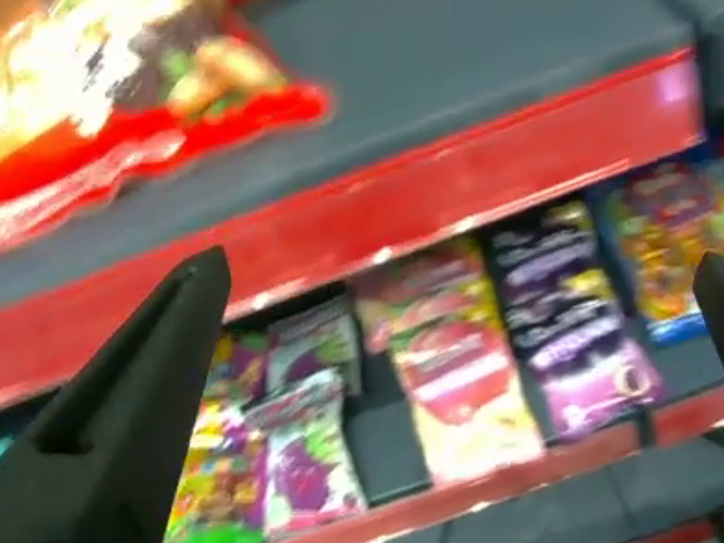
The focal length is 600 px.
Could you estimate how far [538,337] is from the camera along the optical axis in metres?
0.599

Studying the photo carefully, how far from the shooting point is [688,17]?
236 millimetres

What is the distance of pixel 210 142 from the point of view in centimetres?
27.2

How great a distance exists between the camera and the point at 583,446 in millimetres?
549

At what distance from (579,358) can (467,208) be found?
37.8cm

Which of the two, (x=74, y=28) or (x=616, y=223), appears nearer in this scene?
(x=74, y=28)

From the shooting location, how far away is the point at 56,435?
8.4 centimetres

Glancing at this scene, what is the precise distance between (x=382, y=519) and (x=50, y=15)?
1.621 ft

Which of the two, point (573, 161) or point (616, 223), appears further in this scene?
point (616, 223)

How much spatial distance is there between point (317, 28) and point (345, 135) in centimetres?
8.8

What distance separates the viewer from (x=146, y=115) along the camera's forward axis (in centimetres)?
26.5

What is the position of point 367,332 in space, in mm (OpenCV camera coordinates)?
(8, 69, 674)

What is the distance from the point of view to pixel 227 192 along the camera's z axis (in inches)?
10.15

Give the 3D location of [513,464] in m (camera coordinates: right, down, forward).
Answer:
(0.143, 0.184, 0.557)

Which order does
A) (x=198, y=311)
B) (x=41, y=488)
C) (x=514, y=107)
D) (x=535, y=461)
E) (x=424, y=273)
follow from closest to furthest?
1. (x=41, y=488)
2. (x=198, y=311)
3. (x=514, y=107)
4. (x=535, y=461)
5. (x=424, y=273)

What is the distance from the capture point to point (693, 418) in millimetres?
543

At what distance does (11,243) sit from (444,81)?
20.0 cm

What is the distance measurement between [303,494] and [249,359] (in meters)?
0.172

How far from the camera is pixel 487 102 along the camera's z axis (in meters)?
0.243

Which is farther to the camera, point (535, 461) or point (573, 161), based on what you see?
point (535, 461)

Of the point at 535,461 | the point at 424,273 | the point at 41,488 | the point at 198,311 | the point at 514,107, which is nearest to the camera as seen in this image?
the point at 41,488

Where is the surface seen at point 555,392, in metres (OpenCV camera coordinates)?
(0.186, 0.118, 0.564)

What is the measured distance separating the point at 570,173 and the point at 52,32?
21.4cm
